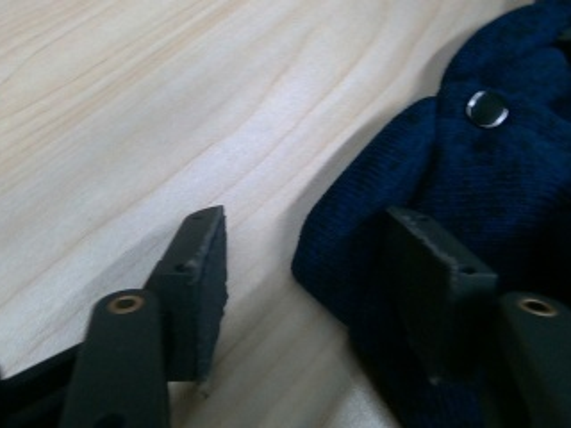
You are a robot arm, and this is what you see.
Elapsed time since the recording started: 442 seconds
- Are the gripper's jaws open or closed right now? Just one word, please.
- Open
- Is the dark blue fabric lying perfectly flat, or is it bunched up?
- Bunched up
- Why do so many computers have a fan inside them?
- The fan moves air through the computer to keep its parts from overheating.
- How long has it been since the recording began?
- 442 seconds
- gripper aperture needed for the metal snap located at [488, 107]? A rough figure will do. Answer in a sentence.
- A gripper closing on the metal snap located at [488, 107] needs an opening of about 1 cm.
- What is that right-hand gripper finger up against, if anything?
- The dark blue fabric
